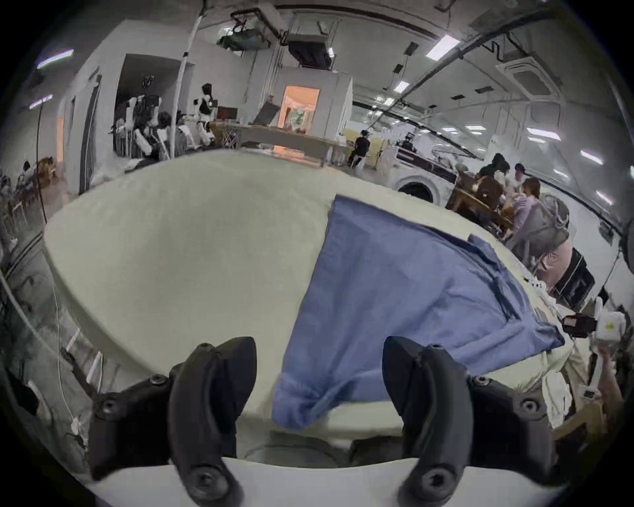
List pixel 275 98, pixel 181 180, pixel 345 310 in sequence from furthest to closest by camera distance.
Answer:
1. pixel 275 98
2. pixel 181 180
3. pixel 345 310

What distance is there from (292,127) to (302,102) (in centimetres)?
535.7

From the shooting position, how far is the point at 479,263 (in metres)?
0.399

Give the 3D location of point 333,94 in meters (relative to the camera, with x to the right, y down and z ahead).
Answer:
(0.494, -4.848, 4.343)

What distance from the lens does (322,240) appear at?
0.314 meters

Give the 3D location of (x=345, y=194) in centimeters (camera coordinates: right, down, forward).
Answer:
(9.4, -19.9, 60.3)

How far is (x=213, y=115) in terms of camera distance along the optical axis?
8.134 ft

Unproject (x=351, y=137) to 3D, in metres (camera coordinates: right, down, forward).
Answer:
(1.199, -4.102, 5.733)

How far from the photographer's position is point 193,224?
267mm

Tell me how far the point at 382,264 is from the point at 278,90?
6673 mm

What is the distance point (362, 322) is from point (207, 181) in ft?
1.659

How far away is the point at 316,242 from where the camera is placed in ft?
0.998

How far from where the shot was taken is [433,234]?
0.448 m

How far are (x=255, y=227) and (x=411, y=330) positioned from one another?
0.904 ft

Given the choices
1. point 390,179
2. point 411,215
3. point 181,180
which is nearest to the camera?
point 181,180

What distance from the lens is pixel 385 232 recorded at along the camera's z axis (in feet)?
1.273

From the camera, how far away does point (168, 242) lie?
0.723 feet

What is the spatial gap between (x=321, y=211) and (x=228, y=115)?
5.294m

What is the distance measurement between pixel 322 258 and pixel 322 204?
0.226 meters

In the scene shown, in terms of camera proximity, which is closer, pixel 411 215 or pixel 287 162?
pixel 411 215

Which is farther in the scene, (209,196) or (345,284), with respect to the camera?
(209,196)

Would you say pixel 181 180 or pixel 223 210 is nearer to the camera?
pixel 223 210

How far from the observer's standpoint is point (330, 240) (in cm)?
31.4
